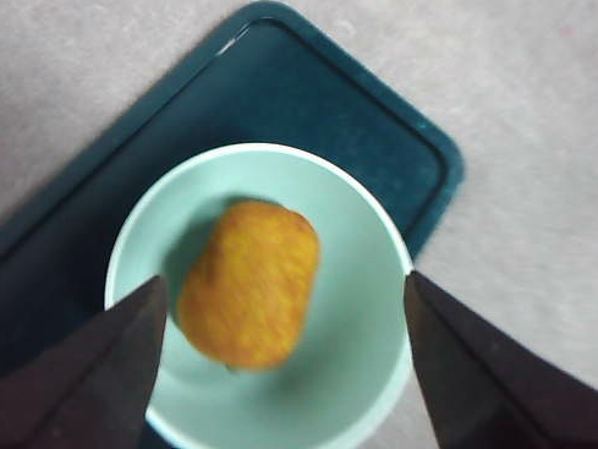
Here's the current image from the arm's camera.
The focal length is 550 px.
The width of the small dull yellowish-brown oval fruit is 5 centimetres.
The estimated depth of the small dull yellowish-brown oval fruit from the camera is 22 centimetres.
